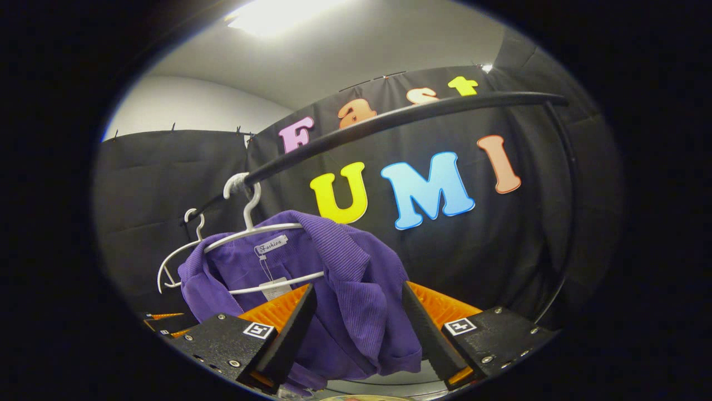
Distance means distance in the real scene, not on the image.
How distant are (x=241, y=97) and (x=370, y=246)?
253.0 centimetres

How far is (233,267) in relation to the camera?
0.713 ft

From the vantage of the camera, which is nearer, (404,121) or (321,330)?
(404,121)

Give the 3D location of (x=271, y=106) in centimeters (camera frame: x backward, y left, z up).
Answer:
(-203.9, 128.4, 166.4)

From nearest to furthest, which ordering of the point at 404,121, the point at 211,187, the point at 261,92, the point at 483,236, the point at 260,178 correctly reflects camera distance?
1. the point at 404,121
2. the point at 260,178
3. the point at 483,236
4. the point at 211,187
5. the point at 261,92

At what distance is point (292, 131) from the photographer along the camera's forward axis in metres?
1.066

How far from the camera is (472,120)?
0.658 m

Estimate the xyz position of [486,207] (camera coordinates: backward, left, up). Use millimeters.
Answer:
(-627, -565, -14)

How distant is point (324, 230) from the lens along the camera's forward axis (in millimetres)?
222

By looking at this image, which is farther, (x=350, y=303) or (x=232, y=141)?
(x=232, y=141)

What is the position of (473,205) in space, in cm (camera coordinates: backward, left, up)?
(-64.6, -49.4, -0.3)

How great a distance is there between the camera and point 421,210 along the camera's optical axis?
2.390ft

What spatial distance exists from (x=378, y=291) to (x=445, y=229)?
57.1 centimetres

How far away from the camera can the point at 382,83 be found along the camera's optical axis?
848 millimetres

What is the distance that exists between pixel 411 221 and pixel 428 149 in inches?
15.07

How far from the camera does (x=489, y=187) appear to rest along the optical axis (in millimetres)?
627

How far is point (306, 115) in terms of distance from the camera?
103.3 centimetres

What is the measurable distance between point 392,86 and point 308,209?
0.965 metres

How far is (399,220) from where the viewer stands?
753 mm

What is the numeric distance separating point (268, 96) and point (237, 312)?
2.671 m

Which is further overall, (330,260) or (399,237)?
(399,237)

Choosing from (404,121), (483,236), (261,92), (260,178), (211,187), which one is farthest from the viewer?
(261,92)

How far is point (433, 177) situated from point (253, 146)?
4.408 feet
